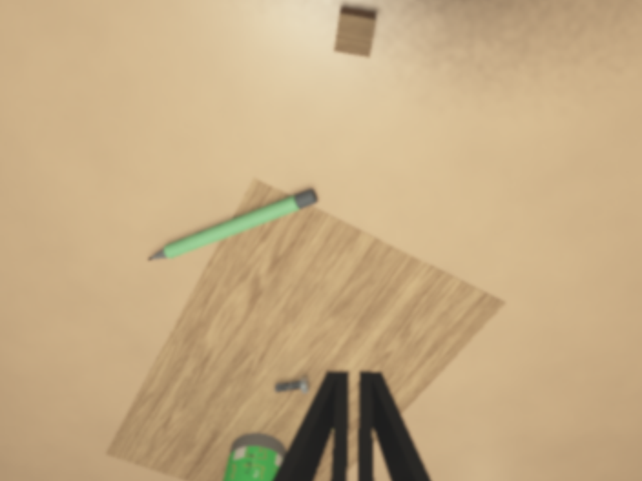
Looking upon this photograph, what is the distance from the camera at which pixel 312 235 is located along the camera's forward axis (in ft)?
1.38

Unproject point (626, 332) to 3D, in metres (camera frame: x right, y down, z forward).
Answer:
(0.255, 0.077, 0.453)

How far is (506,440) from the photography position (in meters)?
0.54

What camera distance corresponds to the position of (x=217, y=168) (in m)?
0.40

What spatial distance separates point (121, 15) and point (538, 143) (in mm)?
277

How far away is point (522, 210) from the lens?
39.7cm

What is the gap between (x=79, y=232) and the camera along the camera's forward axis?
43.6cm

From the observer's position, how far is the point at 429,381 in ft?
1.64

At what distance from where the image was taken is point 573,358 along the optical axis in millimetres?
473

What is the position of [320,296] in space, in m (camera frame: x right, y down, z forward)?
(0.001, 0.045, 0.453)

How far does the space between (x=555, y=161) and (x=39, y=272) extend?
0.40 meters

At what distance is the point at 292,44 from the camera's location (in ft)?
1.13
